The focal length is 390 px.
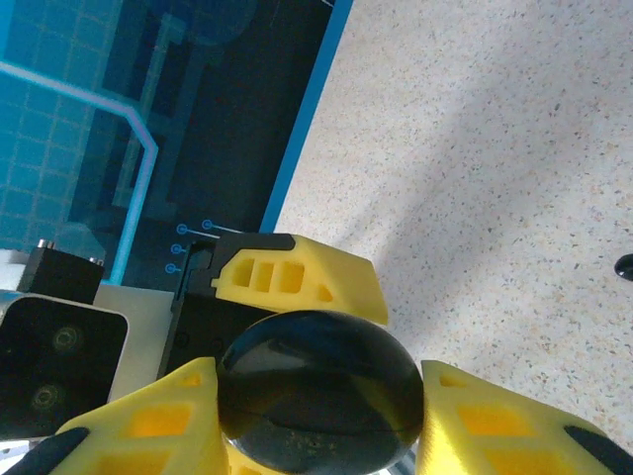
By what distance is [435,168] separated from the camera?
1.262ft

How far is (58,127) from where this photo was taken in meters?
0.543

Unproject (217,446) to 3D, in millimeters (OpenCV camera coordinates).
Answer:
(-17, 35, 65)

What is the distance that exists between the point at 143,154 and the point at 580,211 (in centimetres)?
57.9

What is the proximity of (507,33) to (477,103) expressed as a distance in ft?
0.214

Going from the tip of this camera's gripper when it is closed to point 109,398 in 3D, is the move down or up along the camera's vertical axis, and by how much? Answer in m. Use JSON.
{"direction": "down", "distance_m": 0.020}

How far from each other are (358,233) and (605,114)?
261 mm

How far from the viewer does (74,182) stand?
571 millimetres

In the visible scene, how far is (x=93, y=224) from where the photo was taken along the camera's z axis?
59.9 cm

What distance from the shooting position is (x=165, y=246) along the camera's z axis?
66.0 cm

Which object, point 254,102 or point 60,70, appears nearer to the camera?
point 60,70

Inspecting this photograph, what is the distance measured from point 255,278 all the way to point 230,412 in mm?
66

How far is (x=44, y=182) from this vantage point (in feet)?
1.816

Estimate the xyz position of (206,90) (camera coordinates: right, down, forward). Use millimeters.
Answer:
(-180, -243, 620)

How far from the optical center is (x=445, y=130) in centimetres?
38.5

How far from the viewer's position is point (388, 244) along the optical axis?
0.417 m

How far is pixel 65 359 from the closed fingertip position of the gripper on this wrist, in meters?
0.088

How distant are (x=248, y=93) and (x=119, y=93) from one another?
0.199 meters

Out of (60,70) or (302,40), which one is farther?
(302,40)

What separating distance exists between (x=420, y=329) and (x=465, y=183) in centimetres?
13.9

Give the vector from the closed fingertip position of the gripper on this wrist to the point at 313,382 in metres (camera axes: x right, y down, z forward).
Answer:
(-0.002, -0.008, -0.019)

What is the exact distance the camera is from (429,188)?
38.5cm

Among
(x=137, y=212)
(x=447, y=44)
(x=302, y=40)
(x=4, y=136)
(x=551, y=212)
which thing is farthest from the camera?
(x=302, y=40)

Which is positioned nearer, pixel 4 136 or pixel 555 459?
pixel 555 459

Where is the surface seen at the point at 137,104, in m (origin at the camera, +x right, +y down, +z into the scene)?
(-0.272, -0.207, 0.581)

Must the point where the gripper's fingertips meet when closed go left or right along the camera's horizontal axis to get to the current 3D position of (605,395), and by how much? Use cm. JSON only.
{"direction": "right", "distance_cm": 17.2}

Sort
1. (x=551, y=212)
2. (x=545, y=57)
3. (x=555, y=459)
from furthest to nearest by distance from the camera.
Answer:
1. (x=545, y=57)
2. (x=551, y=212)
3. (x=555, y=459)
